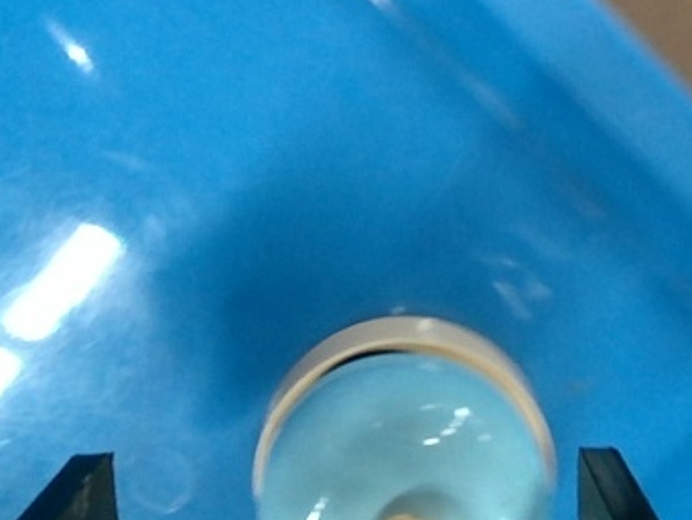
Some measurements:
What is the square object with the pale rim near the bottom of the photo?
The object with the pale rim is round rather than square, and it looks like a light blue lid or dish.

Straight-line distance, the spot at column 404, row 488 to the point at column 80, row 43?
around 111 mm

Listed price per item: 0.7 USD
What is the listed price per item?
The listed price is 0.7 USD per item.

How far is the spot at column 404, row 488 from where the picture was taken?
around 153 mm

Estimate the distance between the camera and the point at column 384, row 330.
around 174 mm

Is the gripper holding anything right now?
No, the gripper doesn't appear to be holding anything.

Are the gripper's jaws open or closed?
They are open.

